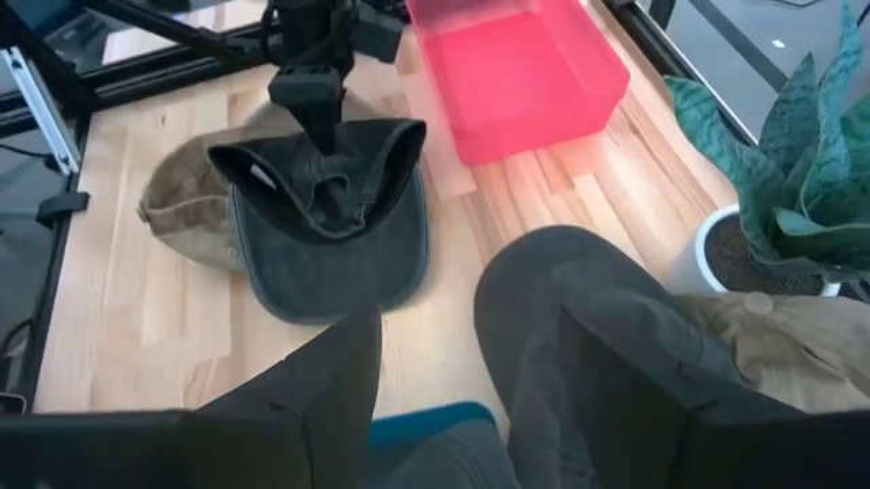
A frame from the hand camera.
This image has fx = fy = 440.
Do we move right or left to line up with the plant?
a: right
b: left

a

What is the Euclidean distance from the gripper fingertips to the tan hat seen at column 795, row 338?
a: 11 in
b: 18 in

a

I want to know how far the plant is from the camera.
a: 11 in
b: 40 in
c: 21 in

a

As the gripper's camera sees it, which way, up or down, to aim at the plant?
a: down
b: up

b

